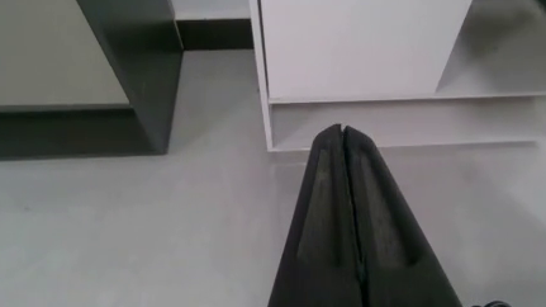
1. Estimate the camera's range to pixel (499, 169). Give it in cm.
Around 61.5 cm.
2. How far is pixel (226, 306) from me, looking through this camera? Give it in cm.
Approximately 53.4 cm.
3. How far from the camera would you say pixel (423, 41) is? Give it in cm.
Its depth is about 46.0 cm.
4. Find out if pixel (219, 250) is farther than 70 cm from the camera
Nope
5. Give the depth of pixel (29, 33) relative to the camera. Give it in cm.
45.6 cm from the camera.
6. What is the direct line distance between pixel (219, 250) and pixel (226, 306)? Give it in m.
Looks like 0.076 m.
